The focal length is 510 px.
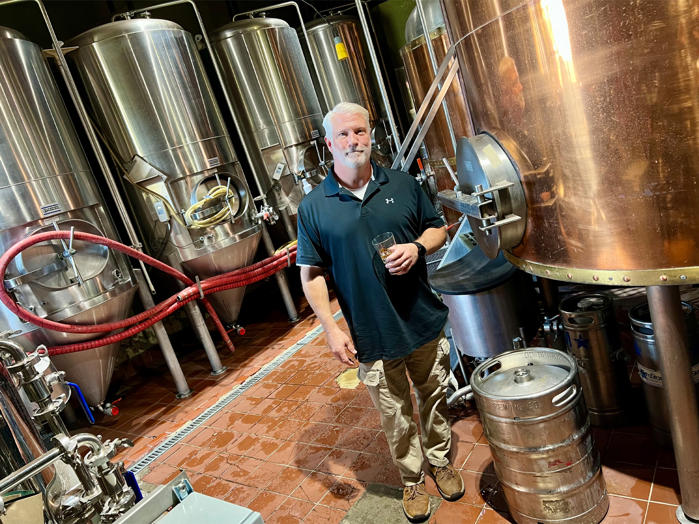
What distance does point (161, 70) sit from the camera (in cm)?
463

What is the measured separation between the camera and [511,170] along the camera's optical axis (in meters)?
1.85

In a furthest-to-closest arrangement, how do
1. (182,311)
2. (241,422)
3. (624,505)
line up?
(182,311), (241,422), (624,505)

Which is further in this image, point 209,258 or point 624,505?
point 209,258

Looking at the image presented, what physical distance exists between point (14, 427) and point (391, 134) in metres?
6.05

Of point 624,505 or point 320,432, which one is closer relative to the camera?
point 624,505

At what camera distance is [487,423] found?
2.10m

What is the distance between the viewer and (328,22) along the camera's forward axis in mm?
6566

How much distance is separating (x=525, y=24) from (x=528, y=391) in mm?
1318

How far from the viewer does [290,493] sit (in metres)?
2.87

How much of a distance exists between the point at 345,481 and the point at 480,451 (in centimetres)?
76

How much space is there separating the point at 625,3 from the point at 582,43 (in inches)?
5.6

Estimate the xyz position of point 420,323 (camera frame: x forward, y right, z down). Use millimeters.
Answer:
(2334, 324, 281)

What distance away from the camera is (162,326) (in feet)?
15.3

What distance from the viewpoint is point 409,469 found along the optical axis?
2424 mm

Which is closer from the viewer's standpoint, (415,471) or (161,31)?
(415,471)

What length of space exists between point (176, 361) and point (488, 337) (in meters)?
3.03

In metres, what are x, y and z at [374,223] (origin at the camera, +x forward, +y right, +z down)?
(2.22, 0.11, -0.17)

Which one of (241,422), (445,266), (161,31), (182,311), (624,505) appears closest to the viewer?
(624,505)

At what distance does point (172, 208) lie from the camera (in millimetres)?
4648

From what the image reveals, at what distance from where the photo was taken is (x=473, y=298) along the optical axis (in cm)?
280

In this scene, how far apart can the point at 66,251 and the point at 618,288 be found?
4.37 m

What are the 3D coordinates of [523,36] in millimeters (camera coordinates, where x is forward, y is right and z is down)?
(1651, 563, -730)
